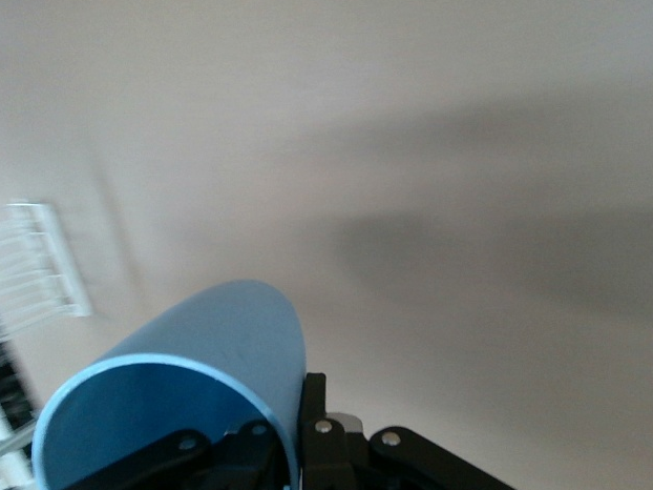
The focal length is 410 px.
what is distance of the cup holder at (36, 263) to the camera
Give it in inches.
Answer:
approximately 34.0 inches
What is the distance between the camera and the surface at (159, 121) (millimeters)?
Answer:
approximately 464 millimeters
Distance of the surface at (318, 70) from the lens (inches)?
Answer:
approximately 12.8 inches
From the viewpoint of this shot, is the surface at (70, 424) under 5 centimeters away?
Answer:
no
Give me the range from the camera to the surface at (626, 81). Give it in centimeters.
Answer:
approximately 21.9 centimeters
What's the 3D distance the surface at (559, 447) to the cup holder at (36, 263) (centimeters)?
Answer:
approximately 98.0 centimeters
